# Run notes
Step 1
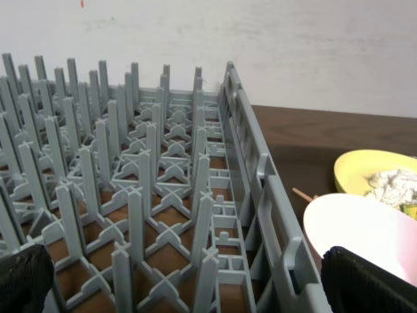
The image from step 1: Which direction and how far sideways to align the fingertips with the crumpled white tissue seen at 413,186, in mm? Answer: right 281
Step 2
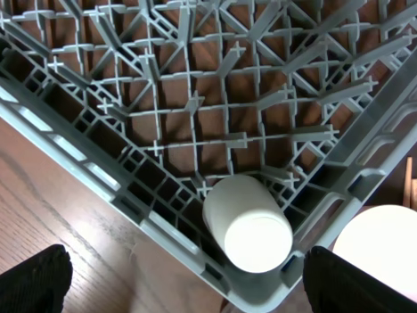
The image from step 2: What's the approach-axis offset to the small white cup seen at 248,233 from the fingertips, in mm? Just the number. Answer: 113
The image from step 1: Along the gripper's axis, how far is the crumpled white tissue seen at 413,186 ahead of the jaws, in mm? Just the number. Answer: 231
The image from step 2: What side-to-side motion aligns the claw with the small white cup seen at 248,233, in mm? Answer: right 53
